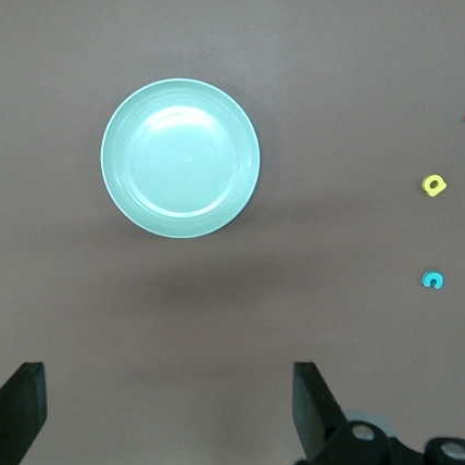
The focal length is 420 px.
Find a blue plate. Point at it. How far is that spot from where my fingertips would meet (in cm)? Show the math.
Where the fingertips would meet: pixel (170, 371), depth ≈ 16.4 cm
Blue plate: pixel (179, 145), depth ≈ 53.5 cm
Forward = object depth - fingertip depth = 53.5 - 16.4 = 37.1 cm
Right of the fingertips ≈ -1.1 cm
Down from the fingertips ≈ -14.8 cm
Straight-line distance = √(forward² + right² + down²) = √(37.1² + (-1.1)² + (-14.8)²) = 40.0 cm
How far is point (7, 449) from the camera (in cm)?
12.0
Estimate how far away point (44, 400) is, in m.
0.154
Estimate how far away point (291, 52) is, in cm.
51.8
